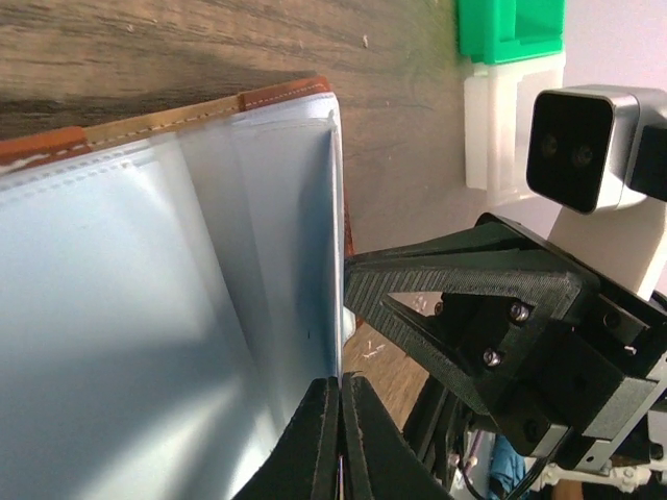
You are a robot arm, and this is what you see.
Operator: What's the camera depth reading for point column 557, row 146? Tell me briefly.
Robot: The distance from the camera to point column 557, row 146 is 157 mm.
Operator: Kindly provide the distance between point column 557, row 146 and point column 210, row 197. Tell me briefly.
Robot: Straight-line distance, point column 557, row 146 to point column 210, row 197: 133 mm.
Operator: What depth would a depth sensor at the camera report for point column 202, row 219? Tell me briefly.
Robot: The distance from the camera to point column 202, row 219 is 98 mm.
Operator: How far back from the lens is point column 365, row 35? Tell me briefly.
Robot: From the viewpoint of this photo, point column 365, row 35 is 181 mm away.
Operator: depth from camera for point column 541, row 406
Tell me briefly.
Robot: From the lens, point column 541, row 406 is about 145 mm away.
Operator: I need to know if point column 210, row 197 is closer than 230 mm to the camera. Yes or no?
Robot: yes
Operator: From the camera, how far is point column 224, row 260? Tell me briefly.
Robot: Point column 224, row 260 sits 106 mm from the camera.
